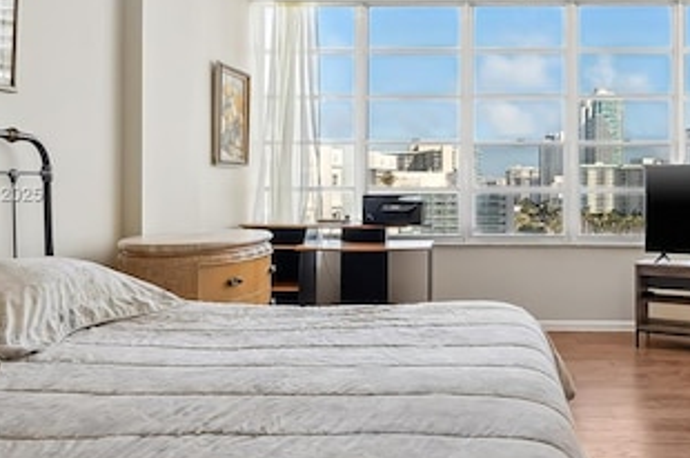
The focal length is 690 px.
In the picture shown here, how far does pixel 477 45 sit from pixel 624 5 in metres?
1.20

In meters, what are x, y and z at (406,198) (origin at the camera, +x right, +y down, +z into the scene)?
(0.47, -0.22, 5.03)

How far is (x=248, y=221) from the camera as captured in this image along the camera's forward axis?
5499mm

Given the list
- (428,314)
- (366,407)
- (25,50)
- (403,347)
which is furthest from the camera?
(25,50)

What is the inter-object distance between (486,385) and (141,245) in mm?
2201

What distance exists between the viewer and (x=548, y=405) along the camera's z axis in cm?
132

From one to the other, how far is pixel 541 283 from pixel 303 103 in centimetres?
235

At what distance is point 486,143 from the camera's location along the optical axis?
5347mm

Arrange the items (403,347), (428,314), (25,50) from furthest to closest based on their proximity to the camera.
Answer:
(25,50), (428,314), (403,347)

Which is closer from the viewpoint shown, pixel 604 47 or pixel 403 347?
pixel 403 347

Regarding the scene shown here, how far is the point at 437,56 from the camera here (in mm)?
5404

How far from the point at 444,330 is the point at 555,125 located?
3.67 meters

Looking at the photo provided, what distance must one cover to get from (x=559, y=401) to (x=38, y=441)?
966 millimetres

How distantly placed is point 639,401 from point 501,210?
2245 millimetres

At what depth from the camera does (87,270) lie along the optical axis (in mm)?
2510

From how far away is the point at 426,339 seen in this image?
192 centimetres

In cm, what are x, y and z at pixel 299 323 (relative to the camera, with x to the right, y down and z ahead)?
(-13, 30, 228)

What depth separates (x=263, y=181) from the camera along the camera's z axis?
5.63m

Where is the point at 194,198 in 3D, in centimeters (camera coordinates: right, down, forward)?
(-89, -20, 451)

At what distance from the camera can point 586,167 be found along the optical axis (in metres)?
5.19

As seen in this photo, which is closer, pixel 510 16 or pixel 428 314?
pixel 428 314

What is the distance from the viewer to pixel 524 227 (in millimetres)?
5332

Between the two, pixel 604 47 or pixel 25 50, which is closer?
pixel 25 50
